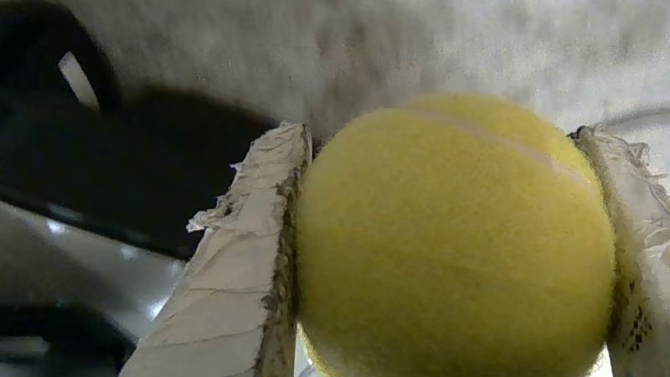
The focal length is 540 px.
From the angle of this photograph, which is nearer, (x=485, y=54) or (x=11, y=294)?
(x=11, y=294)

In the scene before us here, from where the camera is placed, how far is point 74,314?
323mm

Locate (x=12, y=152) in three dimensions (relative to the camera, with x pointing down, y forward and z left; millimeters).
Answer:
(-18, 276, 154)

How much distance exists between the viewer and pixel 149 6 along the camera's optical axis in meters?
0.461

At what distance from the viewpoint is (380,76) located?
0.473m

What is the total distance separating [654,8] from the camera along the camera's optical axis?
0.394m

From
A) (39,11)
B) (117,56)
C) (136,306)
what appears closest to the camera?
(136,306)

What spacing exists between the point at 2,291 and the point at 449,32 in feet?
1.155

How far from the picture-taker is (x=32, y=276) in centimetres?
30.2

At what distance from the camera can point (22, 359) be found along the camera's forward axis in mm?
350

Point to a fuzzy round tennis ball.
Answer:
(455, 265)

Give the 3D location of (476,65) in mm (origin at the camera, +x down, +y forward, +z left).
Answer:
(-106, 451, -122)

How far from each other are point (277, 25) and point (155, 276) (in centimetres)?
24.6

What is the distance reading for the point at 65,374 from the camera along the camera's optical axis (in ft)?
1.171

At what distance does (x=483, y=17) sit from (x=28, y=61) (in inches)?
13.43

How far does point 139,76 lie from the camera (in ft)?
1.671

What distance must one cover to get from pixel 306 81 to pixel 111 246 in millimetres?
255

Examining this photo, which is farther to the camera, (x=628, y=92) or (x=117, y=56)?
(x=117, y=56)
